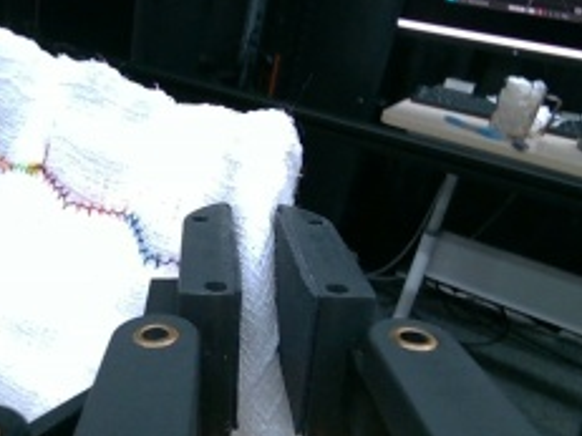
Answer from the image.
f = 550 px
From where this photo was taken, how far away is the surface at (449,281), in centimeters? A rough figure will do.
161
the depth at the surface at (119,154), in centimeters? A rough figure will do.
15
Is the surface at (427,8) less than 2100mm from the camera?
yes
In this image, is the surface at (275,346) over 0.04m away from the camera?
yes
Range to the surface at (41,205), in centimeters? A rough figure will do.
14
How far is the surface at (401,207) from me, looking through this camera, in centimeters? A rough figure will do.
192
